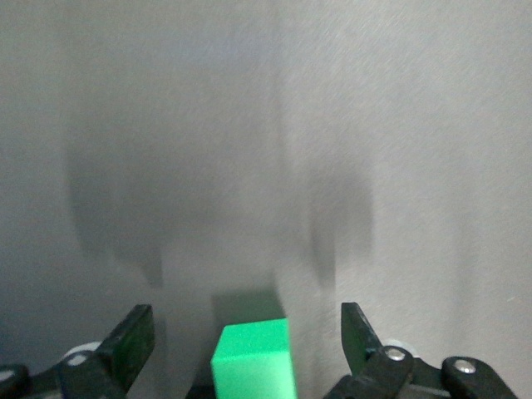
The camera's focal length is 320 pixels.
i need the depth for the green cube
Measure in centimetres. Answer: 13.8 cm
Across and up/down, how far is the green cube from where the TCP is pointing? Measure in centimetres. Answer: 0.4 cm right; 0.3 cm down
